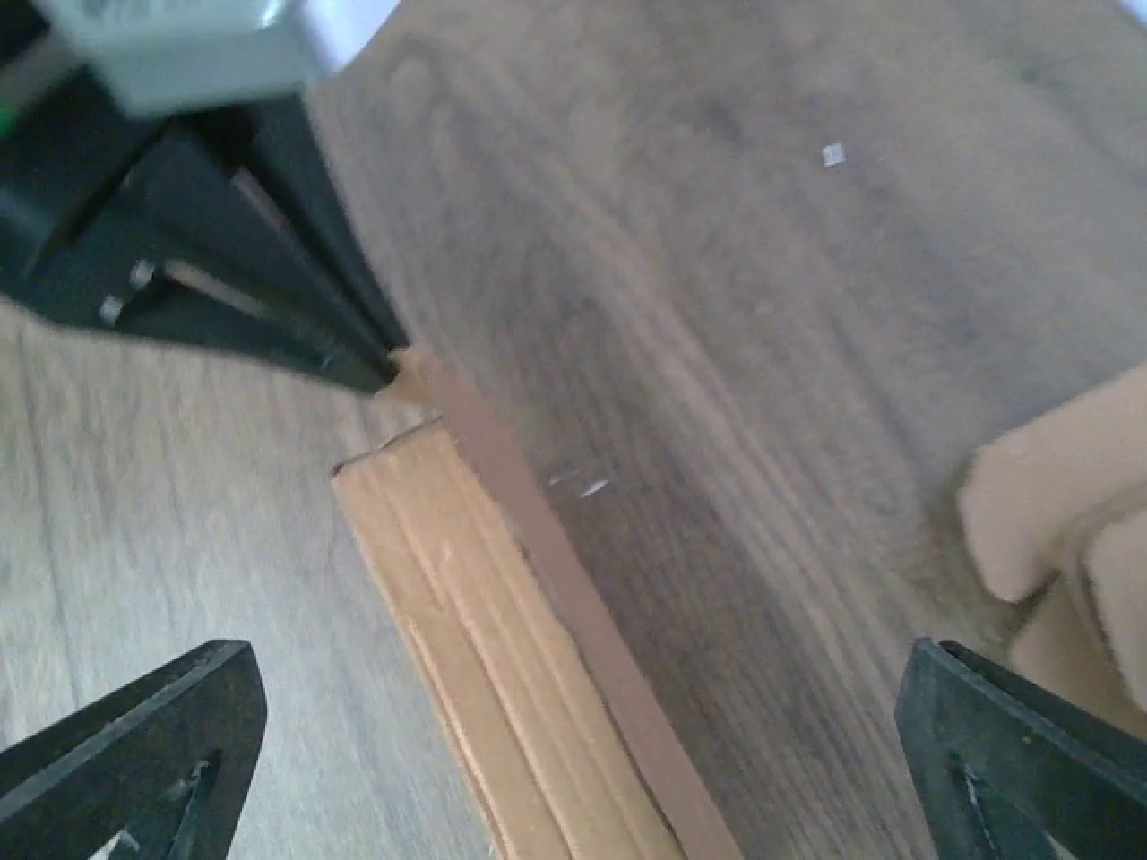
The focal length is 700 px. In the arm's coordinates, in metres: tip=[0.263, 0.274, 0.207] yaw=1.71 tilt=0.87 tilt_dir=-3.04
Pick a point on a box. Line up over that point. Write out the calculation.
Box: pixel (576, 762)
Going straight down, the gripper lands at: (564, 715)
Gap right in the picture ≈ 0.003 m
Gap up in the picture ≈ -0.010 m
Picture right, in the arm's axes = (cos(yaw), sin(yaw)) = (cos(1.71), sin(1.71)) = (-0.139, 0.990)
Picture up, in the arm's axes = (-sin(yaw), cos(yaw)) = (-0.990, -0.139)
Move = gap right × picture right + gap up × picture up = 0.003 × (-0.139, 0.990) + (-0.010) × (-0.990, -0.139) = (0.009, 0.004) m
Target = tip + move = (0.263, 0.274) + (0.009, 0.004) = (0.272, 0.278) m
Length of the move = √(0.009² + 0.004²) = 0.010 m
Lined up to begin with (within 0.02 m)? 0.010 < 0.02, so yes
